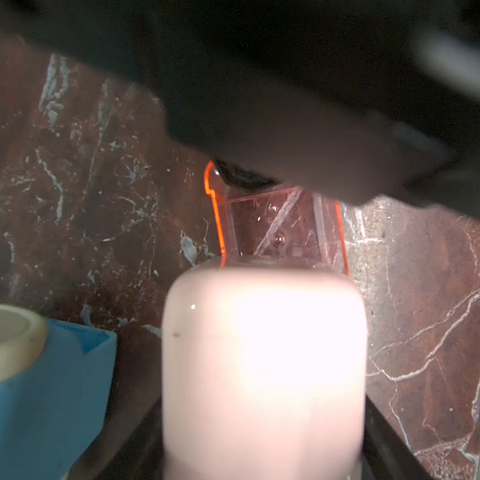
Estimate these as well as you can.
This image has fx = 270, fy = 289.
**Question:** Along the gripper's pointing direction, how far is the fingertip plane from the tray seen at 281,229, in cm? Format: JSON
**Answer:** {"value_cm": 6.8}

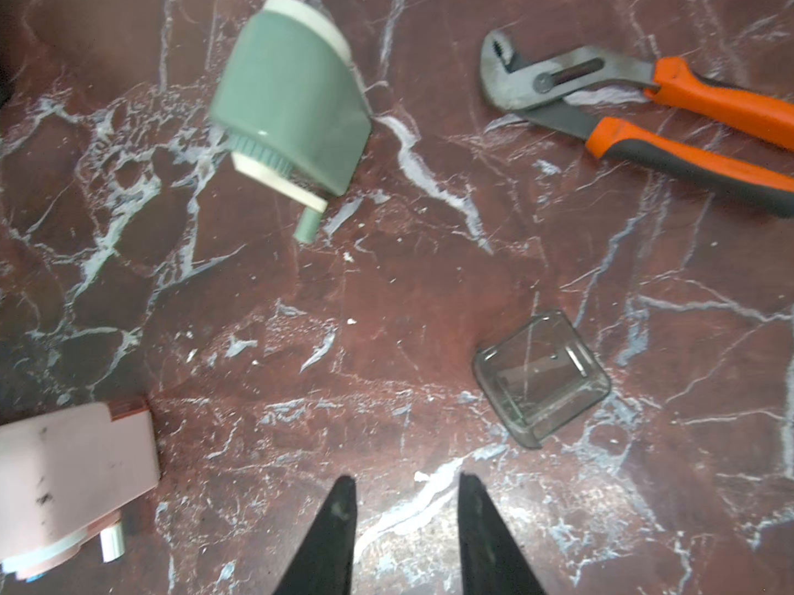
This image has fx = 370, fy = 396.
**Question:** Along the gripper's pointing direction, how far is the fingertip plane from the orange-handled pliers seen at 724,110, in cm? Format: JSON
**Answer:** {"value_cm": 15.5}

